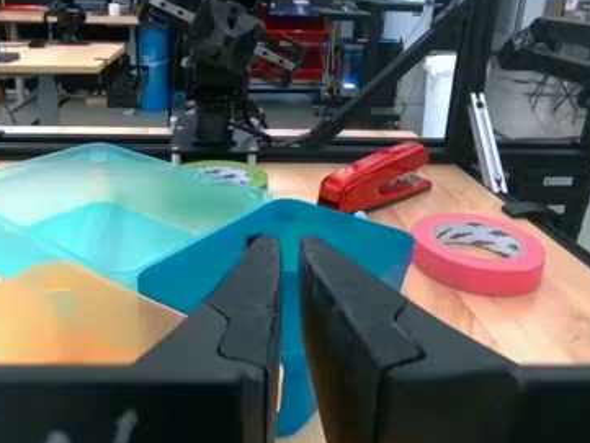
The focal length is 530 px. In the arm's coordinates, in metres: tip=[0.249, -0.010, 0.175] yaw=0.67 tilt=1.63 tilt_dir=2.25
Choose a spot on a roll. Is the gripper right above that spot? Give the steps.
Roll: pixel (507, 275)
Where the gripper would land: below the picture
Offset right in the picture: about 0.214 m
Offset up in the picture: about 0.302 m
Picture right, in the arm's axes = (cos(yaw), sin(yaw)) = (cos(0.67), sin(0.67)) = (0.784, 0.621)
Picture up, in the arm's axes = (-sin(yaw), cos(yaw)) = (-0.621, 0.784)
Move = offset right * picture right + offset up * picture up = 0.214 * (0.784, 0.621) + 0.302 * (-0.621, 0.784) = (-0.020, 0.370) m
Goal = tip + move = (0.249, -0.010) + (-0.020, 0.370) = (0.229, 0.360) m
Distance to move = sqrt((-0.020)^2 + 0.370^2) = 0.371 m
Lined up (within 0.02 m)? 0.371 >= 0.02, so no
